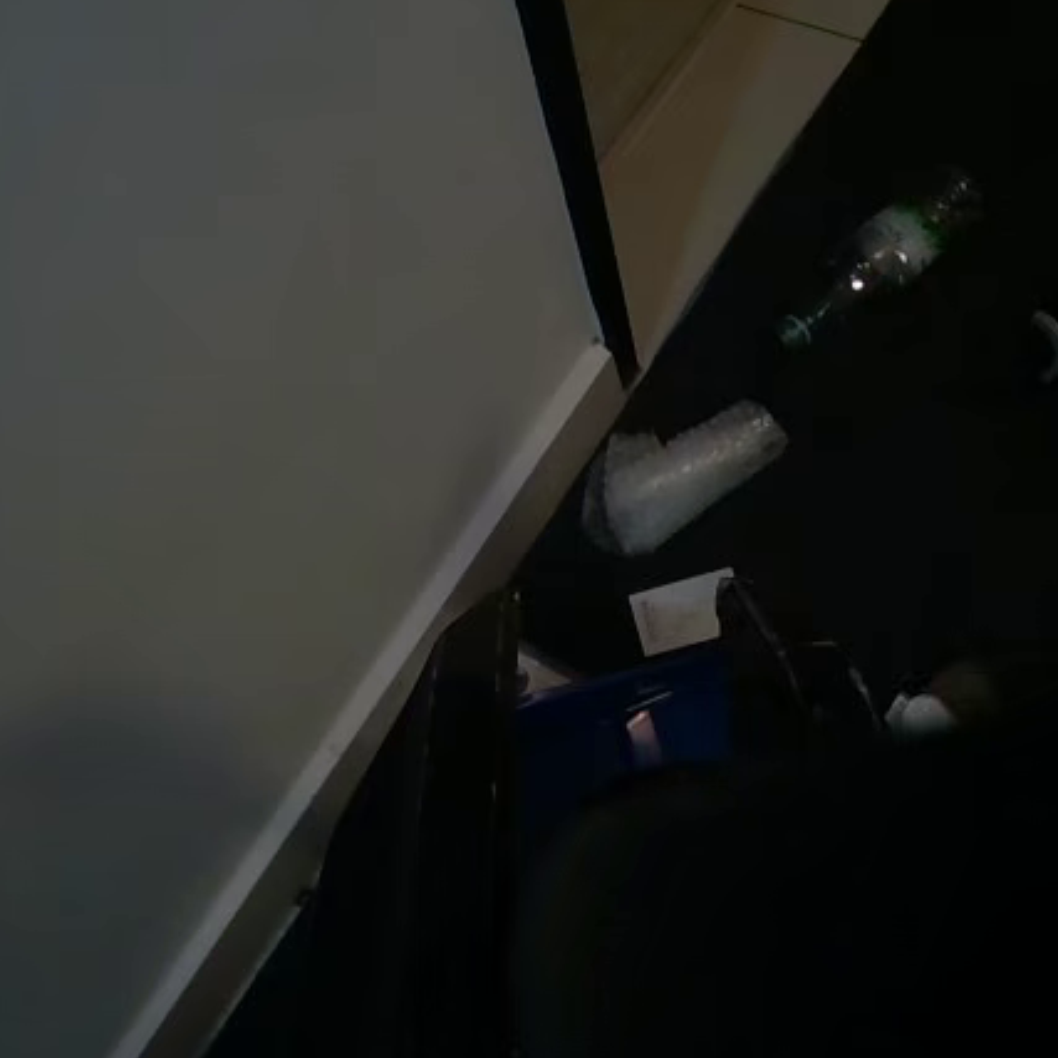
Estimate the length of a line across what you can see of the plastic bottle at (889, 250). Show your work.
Actual size ≈ 18.3 cm
Opposite edges: (793, 347), (964, 176)
Size in the image = sqrt((964 - 793)^2 + (347 - 176)^2) = 242 px
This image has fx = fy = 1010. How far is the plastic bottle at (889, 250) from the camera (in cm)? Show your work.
Distance = focal length * actual size / size in the image = 1010 * 18.3 / 242 = 76.4 cm
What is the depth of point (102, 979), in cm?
54.6
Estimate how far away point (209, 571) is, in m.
0.46
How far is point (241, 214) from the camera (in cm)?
37.6
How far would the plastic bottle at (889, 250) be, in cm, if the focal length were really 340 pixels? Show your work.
Distance = focal length * actual size / size in the image = 340 * 18.3 / 242 = 25.7 cm
